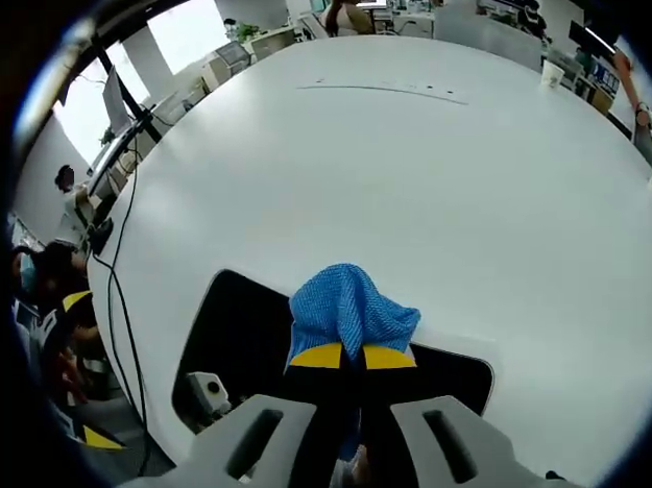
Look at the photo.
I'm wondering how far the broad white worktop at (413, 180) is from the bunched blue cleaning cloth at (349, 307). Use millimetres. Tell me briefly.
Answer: Somewhere around 130 mm.
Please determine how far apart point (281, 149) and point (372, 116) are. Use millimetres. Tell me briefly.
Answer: Straight line: 121 mm.
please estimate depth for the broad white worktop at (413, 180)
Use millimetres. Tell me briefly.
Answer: 178 mm, roughly.
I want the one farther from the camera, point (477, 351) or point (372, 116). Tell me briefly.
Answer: I think point (372, 116).
